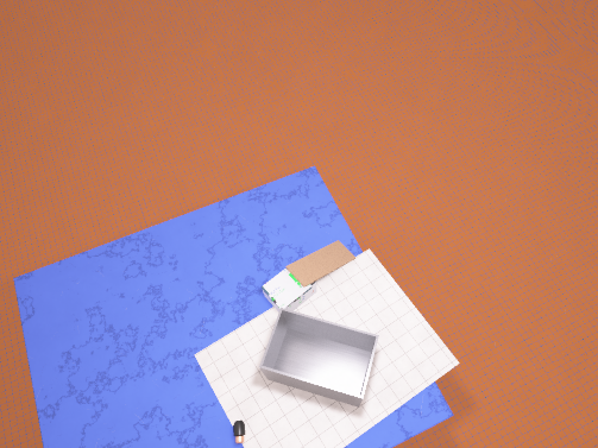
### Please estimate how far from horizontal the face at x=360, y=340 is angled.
90 degrees.

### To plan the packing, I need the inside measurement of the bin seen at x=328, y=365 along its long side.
0.175 m.

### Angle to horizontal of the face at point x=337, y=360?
0 degrees.

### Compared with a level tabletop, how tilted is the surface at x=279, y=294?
1 degree.

